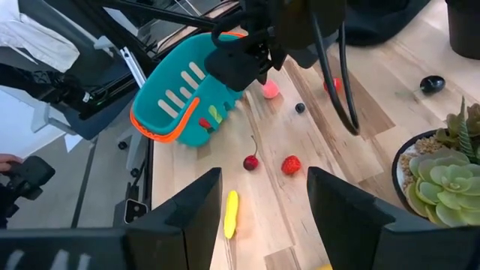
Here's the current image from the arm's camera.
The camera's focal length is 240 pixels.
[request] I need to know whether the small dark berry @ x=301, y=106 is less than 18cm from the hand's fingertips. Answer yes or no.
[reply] No.
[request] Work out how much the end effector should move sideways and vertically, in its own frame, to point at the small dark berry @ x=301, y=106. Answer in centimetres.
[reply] Right: 7.9cm, then down: 3.7cm.
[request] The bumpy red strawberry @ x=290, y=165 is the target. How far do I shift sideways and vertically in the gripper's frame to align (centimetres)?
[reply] Right: 5.2cm, then down: 10.0cm.
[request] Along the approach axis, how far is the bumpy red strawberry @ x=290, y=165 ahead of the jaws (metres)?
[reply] 0.203m.
